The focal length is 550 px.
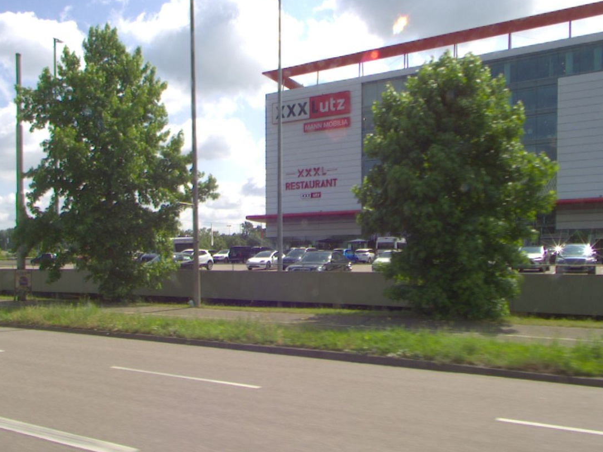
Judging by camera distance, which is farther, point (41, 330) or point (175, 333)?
point (41, 330)

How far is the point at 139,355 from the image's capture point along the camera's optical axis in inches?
383

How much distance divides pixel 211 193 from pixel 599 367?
15.4 metres

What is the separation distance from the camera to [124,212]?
20.4 meters

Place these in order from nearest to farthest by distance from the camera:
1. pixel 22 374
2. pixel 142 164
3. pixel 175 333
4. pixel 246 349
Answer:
pixel 22 374
pixel 246 349
pixel 175 333
pixel 142 164

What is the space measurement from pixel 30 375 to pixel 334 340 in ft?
17.2

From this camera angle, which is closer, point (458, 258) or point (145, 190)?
point (458, 258)

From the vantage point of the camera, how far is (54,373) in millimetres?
7841

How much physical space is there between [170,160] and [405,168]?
11.6 metres

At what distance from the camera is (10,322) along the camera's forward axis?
14471mm

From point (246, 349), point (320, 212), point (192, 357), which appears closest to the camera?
point (192, 357)

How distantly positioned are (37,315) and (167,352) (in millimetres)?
6275

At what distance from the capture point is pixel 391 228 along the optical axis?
15.4 meters

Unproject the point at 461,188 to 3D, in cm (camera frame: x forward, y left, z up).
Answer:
(1395, -391, 86)

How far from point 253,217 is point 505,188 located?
67.1m

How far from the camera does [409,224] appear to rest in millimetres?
14796

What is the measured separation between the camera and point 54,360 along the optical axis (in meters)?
9.05

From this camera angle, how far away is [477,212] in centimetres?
1410

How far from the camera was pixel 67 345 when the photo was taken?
35.6 feet

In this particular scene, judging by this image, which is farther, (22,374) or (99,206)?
(99,206)

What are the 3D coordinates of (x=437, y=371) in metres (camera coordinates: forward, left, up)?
(8.85, -2.17, -2.25)

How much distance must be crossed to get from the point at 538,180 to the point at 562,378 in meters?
6.48

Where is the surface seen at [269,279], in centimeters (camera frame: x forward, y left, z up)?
(2393, 144, -229)
